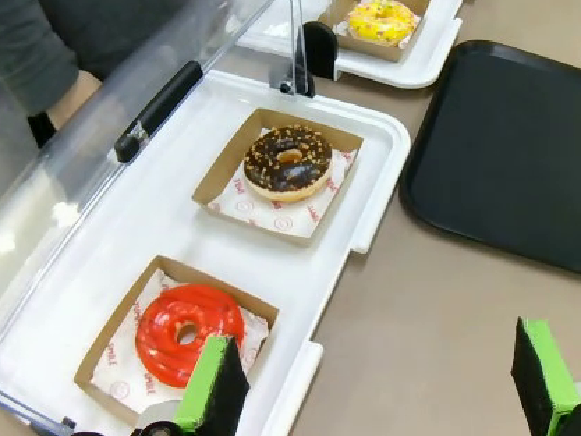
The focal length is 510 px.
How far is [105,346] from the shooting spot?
429 mm

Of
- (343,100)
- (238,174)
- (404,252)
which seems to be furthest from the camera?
(343,100)

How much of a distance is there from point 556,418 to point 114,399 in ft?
1.283

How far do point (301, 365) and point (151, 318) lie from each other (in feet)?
0.436

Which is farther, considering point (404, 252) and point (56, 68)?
point (56, 68)

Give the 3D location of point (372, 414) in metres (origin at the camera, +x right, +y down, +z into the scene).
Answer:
(0.065, 0.164, 0.396)

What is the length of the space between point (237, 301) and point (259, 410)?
0.097 m

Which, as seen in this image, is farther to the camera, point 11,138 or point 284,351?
point 11,138

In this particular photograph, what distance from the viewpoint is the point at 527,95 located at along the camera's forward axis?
1.981 feet

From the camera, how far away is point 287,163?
516mm

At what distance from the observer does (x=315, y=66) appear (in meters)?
0.617

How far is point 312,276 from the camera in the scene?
46.3 centimetres

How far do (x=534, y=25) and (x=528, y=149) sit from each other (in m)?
0.291

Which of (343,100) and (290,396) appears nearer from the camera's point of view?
(290,396)

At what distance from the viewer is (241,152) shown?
548 millimetres

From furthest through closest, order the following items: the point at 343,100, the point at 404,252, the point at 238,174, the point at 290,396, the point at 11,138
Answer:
the point at 11,138
the point at 343,100
the point at 238,174
the point at 404,252
the point at 290,396

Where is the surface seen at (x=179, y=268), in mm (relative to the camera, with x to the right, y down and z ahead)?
(-103, 46, 456)

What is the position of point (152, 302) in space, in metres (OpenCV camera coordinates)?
(-0.121, 0.074, 0.426)

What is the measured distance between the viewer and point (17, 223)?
0.307 metres

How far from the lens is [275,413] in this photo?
38.4cm

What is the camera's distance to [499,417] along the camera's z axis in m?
0.382

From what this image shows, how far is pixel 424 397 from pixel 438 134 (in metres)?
0.310

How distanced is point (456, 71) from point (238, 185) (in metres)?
0.339
